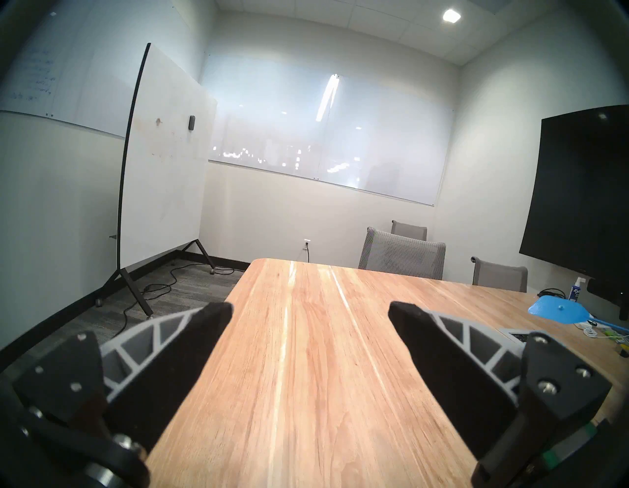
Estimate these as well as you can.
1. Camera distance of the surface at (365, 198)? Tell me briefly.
Maybe 2.87 m.
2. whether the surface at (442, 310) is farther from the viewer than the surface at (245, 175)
Nope.
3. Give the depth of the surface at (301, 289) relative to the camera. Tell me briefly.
The camera is 0.70 m from the surface at (301, 289).
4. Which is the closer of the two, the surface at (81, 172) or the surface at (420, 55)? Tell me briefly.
the surface at (81, 172)
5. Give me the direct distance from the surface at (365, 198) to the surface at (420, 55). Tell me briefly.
About 1.92 m apart.
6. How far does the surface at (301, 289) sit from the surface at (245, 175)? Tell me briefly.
Around 2.39 m, point to point.
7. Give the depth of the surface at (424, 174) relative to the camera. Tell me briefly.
About 2.84 m from the camera.
